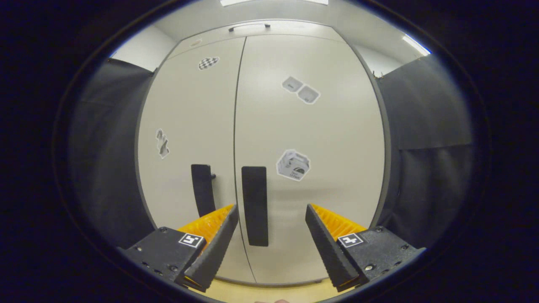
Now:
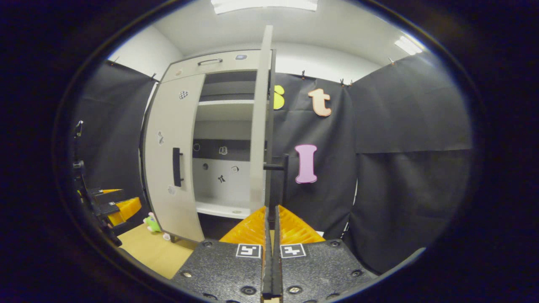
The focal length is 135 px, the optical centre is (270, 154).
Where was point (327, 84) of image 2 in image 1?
hidden
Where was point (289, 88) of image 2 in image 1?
hidden
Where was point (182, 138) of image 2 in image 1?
[214, 140]
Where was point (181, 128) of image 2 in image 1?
[209, 118]
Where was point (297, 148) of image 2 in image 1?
hidden
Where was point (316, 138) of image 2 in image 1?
hidden
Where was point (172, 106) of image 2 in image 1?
[186, 81]
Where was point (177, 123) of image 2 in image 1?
[198, 109]
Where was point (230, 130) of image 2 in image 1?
hidden
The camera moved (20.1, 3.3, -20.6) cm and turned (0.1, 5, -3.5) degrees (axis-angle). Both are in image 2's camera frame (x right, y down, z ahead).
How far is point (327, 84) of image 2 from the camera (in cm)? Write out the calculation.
Match in image 1: hidden, so can't triangulate
Depth ≈ 98.0 cm
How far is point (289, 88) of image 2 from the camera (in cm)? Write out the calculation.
Match in image 1: hidden, so can't triangulate
Depth ≈ 96.8 cm
